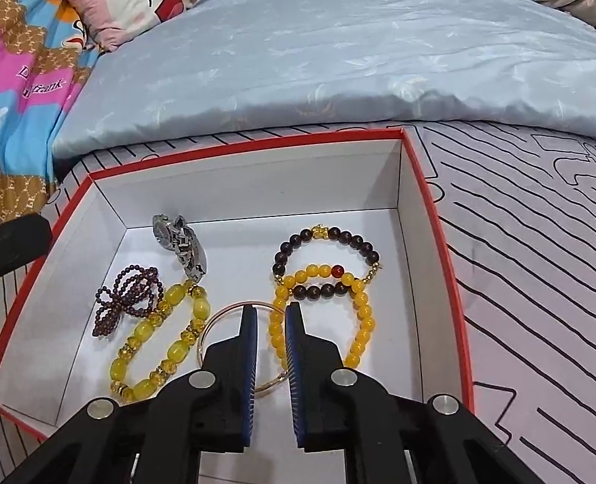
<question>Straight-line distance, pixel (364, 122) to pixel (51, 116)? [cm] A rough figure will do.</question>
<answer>44 cm</answer>
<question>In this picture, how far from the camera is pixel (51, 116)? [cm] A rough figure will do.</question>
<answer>36 cm</answer>
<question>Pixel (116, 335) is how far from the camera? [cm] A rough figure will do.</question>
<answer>19 cm</answer>
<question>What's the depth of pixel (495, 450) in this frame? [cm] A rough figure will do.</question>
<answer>5 cm</answer>
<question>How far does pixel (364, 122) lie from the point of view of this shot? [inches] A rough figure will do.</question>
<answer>12 in</answer>
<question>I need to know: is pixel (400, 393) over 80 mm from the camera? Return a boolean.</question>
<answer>True</answer>
